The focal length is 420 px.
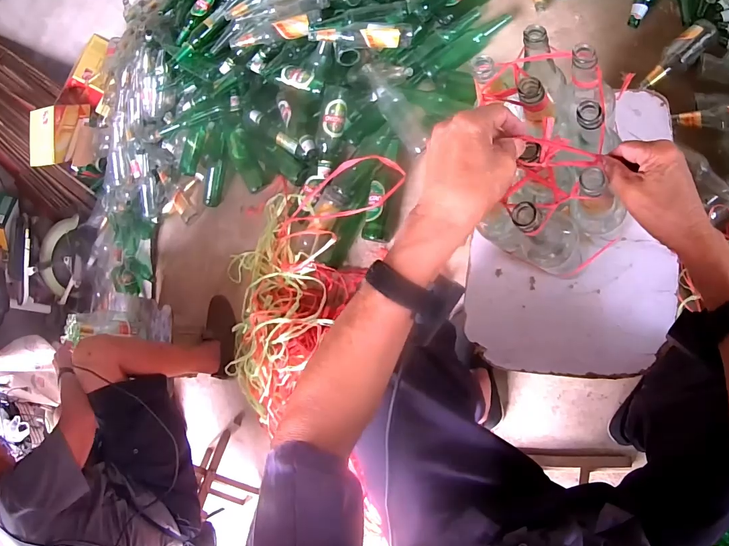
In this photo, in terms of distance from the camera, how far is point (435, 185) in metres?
0.314

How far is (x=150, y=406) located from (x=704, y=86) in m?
1.478

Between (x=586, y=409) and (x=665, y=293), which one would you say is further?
(x=586, y=409)

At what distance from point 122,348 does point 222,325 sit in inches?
14.30

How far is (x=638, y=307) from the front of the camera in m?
0.495

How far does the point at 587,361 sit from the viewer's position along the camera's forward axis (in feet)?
1.729

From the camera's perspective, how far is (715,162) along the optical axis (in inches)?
21.53

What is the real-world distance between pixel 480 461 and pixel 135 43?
2004 millimetres

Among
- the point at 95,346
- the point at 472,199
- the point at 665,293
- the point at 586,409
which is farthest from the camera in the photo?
the point at 95,346

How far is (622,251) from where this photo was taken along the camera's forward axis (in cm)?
51.7

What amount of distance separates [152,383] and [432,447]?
812 millimetres

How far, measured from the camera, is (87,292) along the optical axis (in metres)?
1.849

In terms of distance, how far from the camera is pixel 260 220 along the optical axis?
123.6cm

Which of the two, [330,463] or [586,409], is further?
[586,409]

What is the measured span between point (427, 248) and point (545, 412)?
0.625 m

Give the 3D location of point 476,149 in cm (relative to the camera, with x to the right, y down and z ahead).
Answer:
(8.4, -9.5, 30.0)

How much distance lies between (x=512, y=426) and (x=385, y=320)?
613mm

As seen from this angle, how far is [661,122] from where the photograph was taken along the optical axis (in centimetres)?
48.5

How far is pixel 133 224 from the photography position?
1.584 meters

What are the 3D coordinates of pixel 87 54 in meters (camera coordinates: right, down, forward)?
(-1.388, -0.999, 1.450)

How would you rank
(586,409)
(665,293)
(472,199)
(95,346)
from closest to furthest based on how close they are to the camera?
(472,199), (665,293), (586,409), (95,346)

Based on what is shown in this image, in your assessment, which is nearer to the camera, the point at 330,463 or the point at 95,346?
the point at 330,463

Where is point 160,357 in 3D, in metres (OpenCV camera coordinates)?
(-0.564, 0.230, 1.018)
